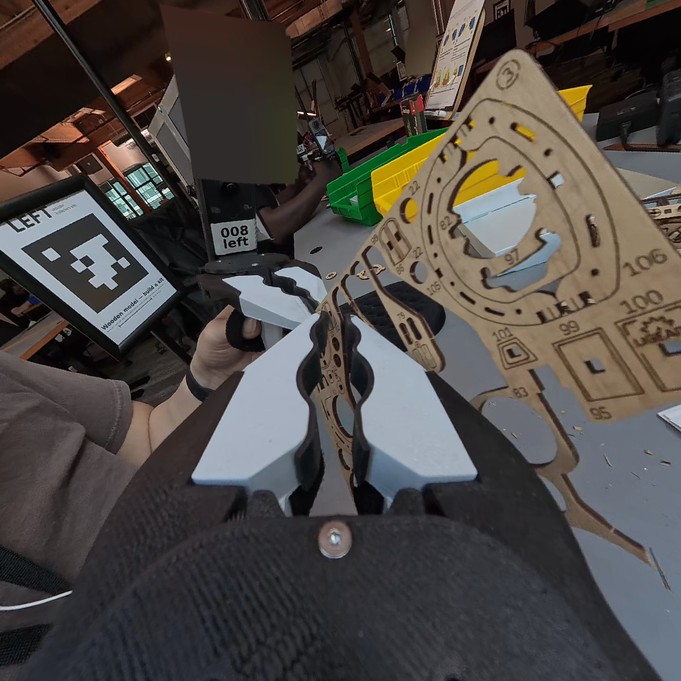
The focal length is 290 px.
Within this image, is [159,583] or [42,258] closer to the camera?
[159,583]

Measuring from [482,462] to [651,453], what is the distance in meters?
0.18

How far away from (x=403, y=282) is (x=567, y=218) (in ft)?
1.06

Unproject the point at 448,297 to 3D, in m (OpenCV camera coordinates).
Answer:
(0.036, -0.014, 0.095)

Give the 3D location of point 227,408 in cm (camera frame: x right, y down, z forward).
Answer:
(-3.2, 1.9, 8.1)

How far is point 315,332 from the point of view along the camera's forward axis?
4.65 inches

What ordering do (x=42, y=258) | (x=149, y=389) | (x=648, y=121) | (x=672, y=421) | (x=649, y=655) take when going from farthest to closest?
1. (x=149, y=389)
2. (x=42, y=258)
3. (x=648, y=121)
4. (x=672, y=421)
5. (x=649, y=655)

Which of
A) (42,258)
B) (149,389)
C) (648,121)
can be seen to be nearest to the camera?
(648,121)

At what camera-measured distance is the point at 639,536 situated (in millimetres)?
146

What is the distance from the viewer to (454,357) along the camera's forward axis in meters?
0.28

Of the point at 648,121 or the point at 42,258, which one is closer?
the point at 648,121

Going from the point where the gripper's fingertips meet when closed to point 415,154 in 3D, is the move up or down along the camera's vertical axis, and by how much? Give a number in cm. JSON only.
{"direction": "up", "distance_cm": 36.6}

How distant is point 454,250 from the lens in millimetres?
89

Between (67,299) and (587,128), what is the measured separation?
1.05 metres

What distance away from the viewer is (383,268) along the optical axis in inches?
18.87

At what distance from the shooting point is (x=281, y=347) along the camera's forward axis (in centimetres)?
10.7

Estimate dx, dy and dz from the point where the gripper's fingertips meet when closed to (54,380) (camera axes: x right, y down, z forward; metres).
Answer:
(-0.299, 0.056, 0.147)

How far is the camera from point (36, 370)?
29.2 centimetres

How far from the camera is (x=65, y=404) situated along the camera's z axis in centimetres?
29.6

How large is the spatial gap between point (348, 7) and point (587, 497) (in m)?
7.15

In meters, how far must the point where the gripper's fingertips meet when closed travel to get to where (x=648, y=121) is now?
0.66

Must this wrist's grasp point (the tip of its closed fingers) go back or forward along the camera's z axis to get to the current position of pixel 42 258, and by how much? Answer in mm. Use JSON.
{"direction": "forward", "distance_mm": 368}

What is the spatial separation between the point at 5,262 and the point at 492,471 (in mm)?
745

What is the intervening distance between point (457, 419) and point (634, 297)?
47 mm

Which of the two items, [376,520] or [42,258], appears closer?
[376,520]

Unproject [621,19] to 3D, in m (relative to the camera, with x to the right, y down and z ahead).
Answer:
(1.346, -1.536, 1.366)

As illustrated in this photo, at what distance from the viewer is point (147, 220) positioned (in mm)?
1113
